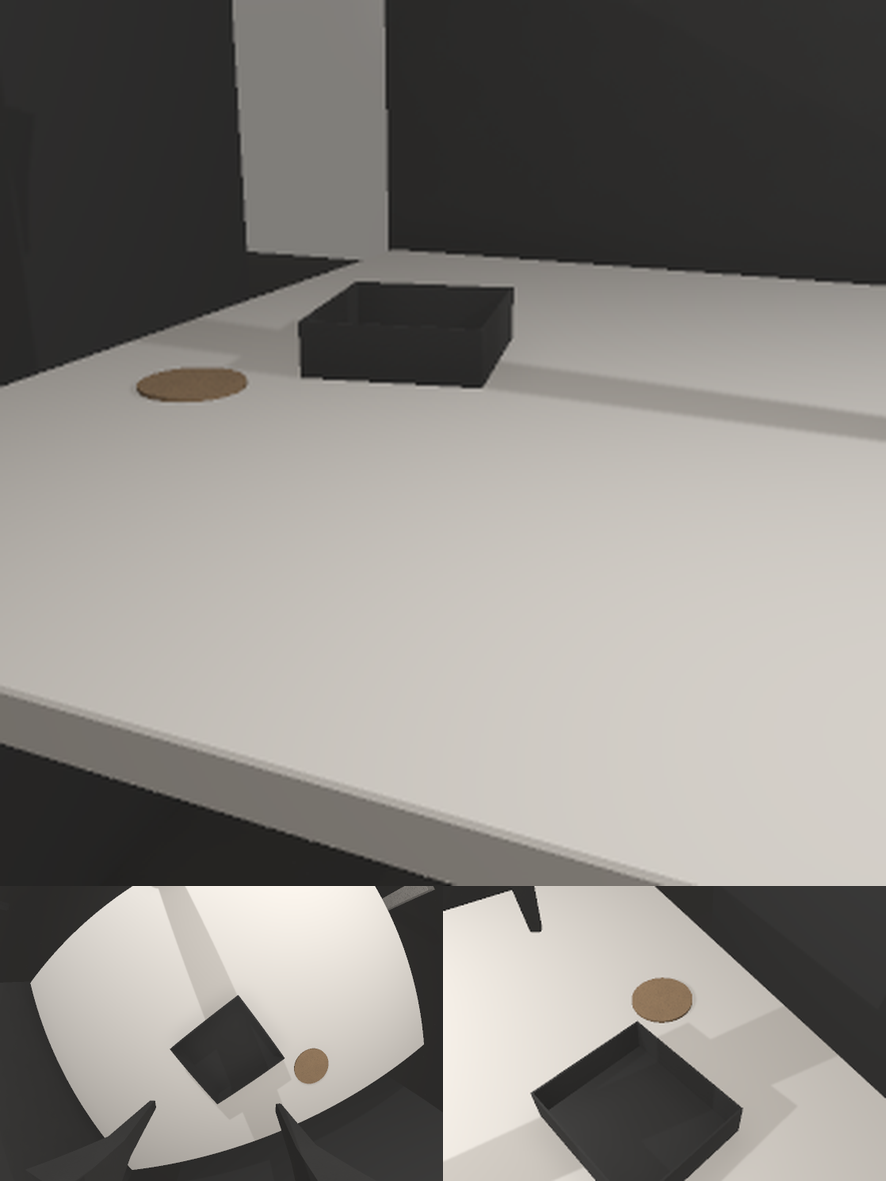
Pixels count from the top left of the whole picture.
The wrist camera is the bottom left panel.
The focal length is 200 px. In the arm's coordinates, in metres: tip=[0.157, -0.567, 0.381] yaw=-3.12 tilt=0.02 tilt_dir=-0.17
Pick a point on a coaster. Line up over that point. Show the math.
Coaster: at (310, 1066)
Where the gripper would land: (228, 1029)
Gap right in the image: about 0.189 m
Gap up in the image: about -0.082 m
Image right, in the arm's axes = (cos(yaw), sin(yaw)) = (cos(-3.12), sin(-3.12)) = (-1.000, -0.022)
Image up, in the arm's axes = (-sin(yaw), cos(yaw)) = (0.022, -1.000)
Move = gap right * image right + gap up * image up = 0.189 * (-1.000, -0.022) + (-0.082) * (0.022, -1.000) = (-0.191, 0.078) m
Target = tip + move = (0.157, -0.567) + (-0.191, 0.078) = (-0.034, -0.489) m
Distance to move = sqrt((-0.191)^2 + 0.078^2) = 0.206 m
Lined up to begin with (within 0.02 m)? 0.206 >= 0.02, so no
